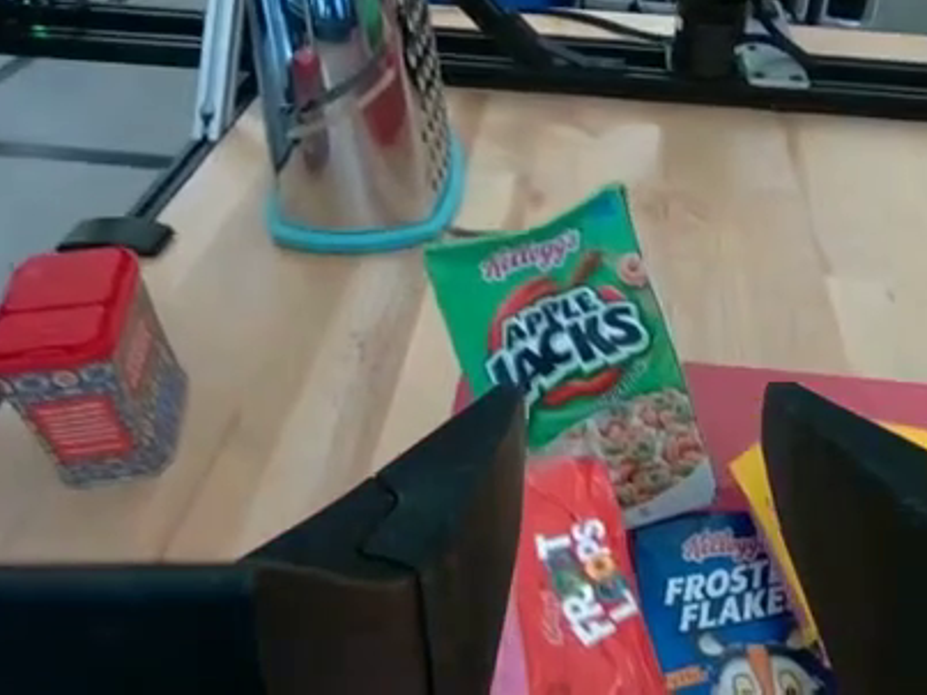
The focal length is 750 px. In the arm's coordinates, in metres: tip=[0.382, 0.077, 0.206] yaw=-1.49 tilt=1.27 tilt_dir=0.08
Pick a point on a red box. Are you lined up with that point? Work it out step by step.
Red box: at (578, 581)
Where the gripper would land if it went straight down: (610, 669)
Offset right in the image ≈ -0.006 m
Offset up in the image ≈ 0.020 m
Image right, in the arm's axes = (cos(yaw), sin(yaw)) = (cos(-1.49), sin(-1.49)) = (0.081, -0.997)
Image up, in the arm's axes = (-sin(yaw), cos(yaw)) = (0.997, 0.081)
Move = offset right · image right + offset up · image up = -0.006 · (0.081, -0.997) + 0.020 · (0.997, 0.081) = (0.019, 0.008) m
New position = tip + move = (0.382, 0.077) + (0.019, 0.008) = (0.401, 0.085) m
Length of the move = √(0.019² + 0.008²) = 0.021 m
Lined up (within 0.02 m)? 0.021 ≥ 0.02, so no
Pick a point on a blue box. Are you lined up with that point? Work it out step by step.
Blue box: at (739, 599)
Where the gripper would land if it went straight down: (610, 669)
Offset right in the image ≈ 0.051 m
Offset up in the image ≈ 0.061 m
Image right, in the arm's axes = (cos(yaw), sin(yaw)) = (cos(-1.49), sin(-1.49)) = (0.081, -0.997)
Image up, in the arm's axes = (-sin(yaw), cos(yaw)) = (0.997, 0.081)
Move = offset right · image right + offset up · image up = 0.051 · (0.081, -0.997) + 0.061 · (0.997, 0.081) = (0.065, -0.046) m
New position = tip + move = (0.382, 0.077) + (0.065, -0.046) = (0.447, 0.031) m
Length of the move = √(0.065² + (-0.046)²) = 0.080 m
Lined up (within 0.02 m)? 0.080 ≥ 0.02, so no
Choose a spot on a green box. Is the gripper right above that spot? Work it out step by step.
Green box: at (578, 344)
Where the gripper would land if it went straight down: (610, 669)
Offset right in the image ≈ -0.006 m
Offset up in the image ≈ 0.116 m
Image right, in the arm's axes = (cos(yaw), sin(yaw)) = (cos(-1.49), sin(-1.49)) = (0.081, -0.997)
Image up, in the arm's axes = (-sin(yaw), cos(yaw)) = (0.997, 0.081)
Move = offset right · image right + offset up · image up = -0.006 · (0.081, -0.997) + 0.116 · (0.997, 0.081) = (0.115, 0.015) m
New position = tip + move = (0.382, 0.077) + (0.115, 0.015) = (0.497, 0.092) m
Length of the move = √(0.115² + 0.015²) = 0.116 m
Lined up (within 0.02 m)? 0.116 ≥ 0.02, so no
